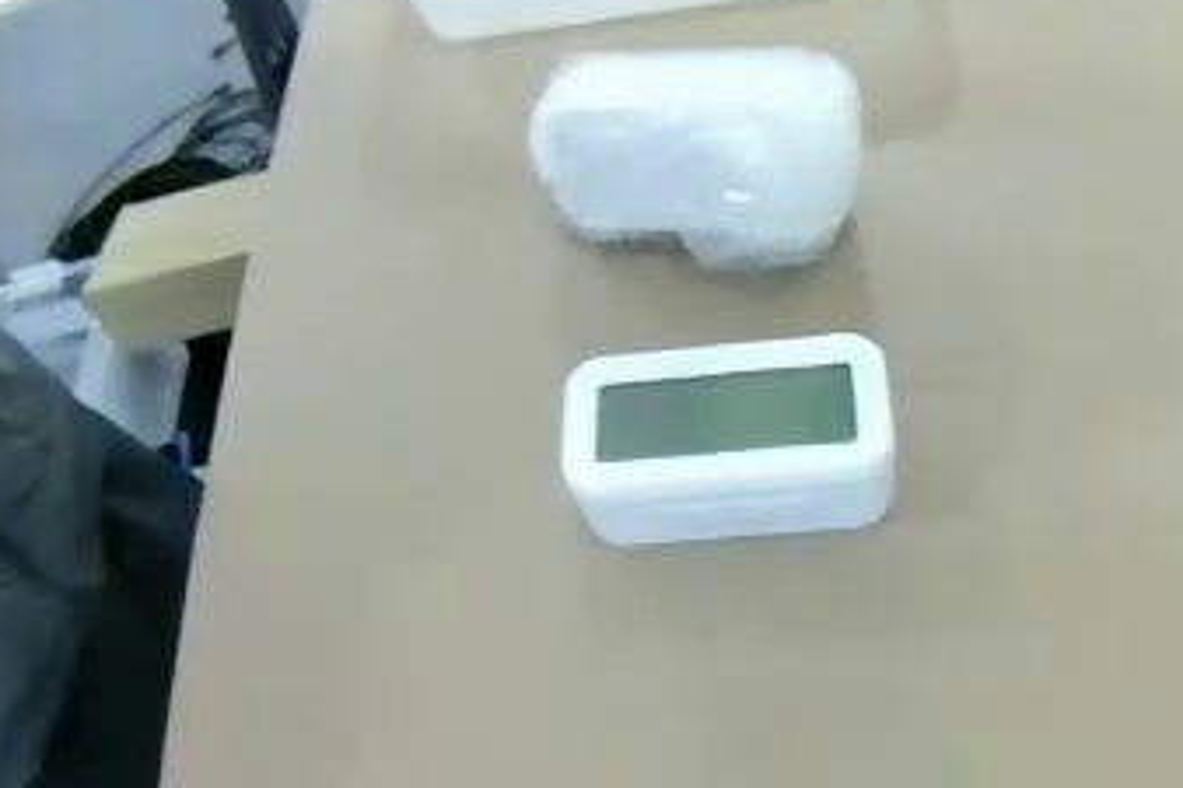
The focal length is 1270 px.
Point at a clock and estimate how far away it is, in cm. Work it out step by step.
Position in the image: (729, 443)
Opposite edges: (565, 457), (889, 427)
Size in the image = √((889 - 565)² + (457 - 427)²) = 325 px
Actual size ≈ 13.3 cm
Depth = focal length × actual size / size in the image = 1270 × 13.3 / 325 = 52.0 cm
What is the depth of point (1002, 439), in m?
0.547
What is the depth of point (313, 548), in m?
0.583
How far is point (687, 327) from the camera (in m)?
0.602
